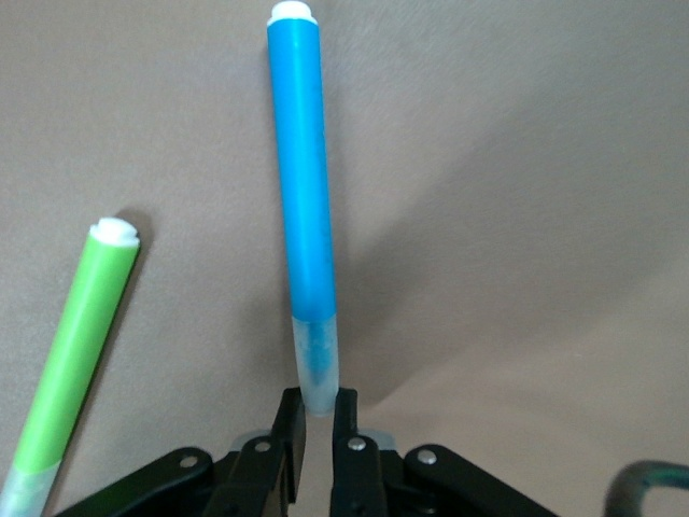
the spot at pixel (606, 377) depth ... 176 mm
the spot at pixel (408, 371) range from camera ... 166 mm
more distant: the spot at pixel (207, 18) or the spot at pixel (535, 175) ... The spot at pixel (535, 175)
nearer to lens (the spot at pixel (166, 72) / the spot at pixel (468, 487)) ... The spot at pixel (468, 487)
